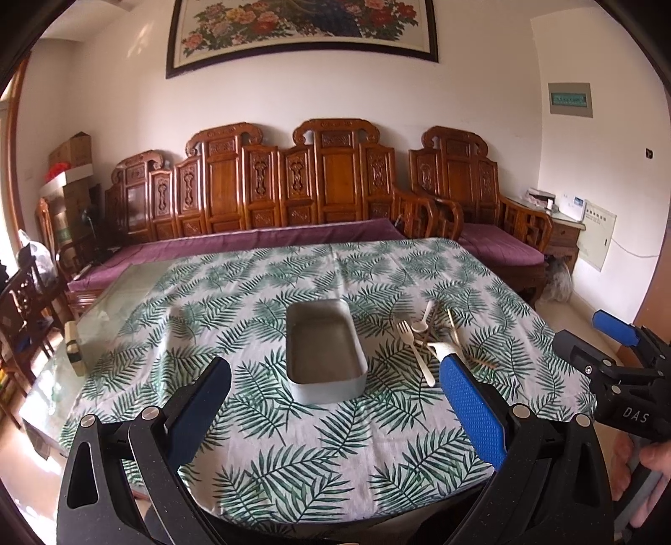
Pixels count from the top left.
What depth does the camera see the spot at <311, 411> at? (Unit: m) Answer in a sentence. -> The camera is separated from the spot at <311, 411> by 0.359 metres.
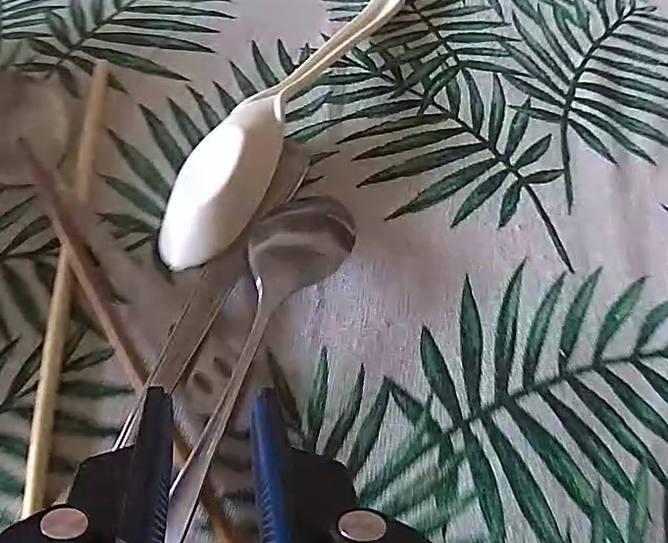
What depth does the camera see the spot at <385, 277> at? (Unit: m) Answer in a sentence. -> The camera is separated from the spot at <385, 277> by 0.180 metres.
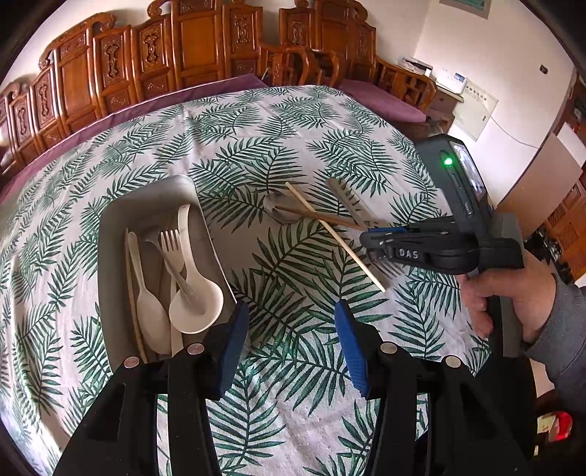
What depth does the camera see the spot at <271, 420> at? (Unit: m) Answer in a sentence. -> The camera is separated from the spot at <271, 420> by 0.155 metres.
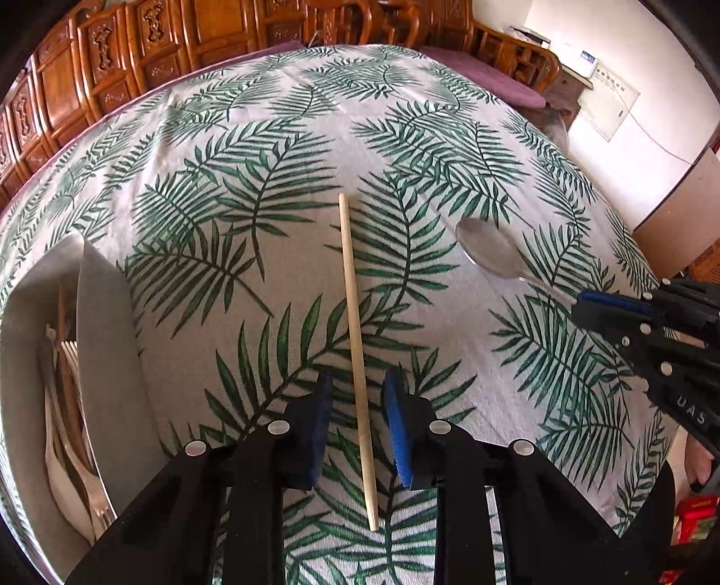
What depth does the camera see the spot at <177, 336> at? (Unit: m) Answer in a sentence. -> The camera is separated from the spot at <177, 336> by 0.130 metres.
